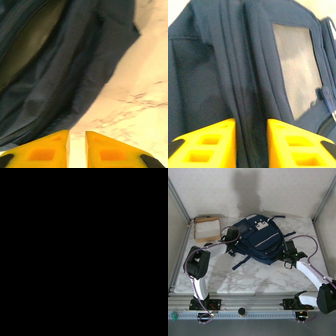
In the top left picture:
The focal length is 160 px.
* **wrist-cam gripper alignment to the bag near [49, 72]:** left by 0.022 m / up by 0.025 m
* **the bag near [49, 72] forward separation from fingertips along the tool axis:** 0.042 m
